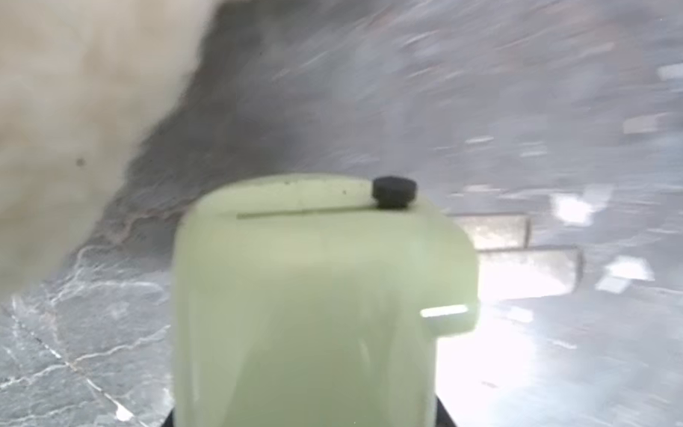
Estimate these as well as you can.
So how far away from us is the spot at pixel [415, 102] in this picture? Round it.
12 cm.
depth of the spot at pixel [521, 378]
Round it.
15 cm.
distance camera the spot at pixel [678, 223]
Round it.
14 cm.
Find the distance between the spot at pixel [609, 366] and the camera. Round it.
15 cm.
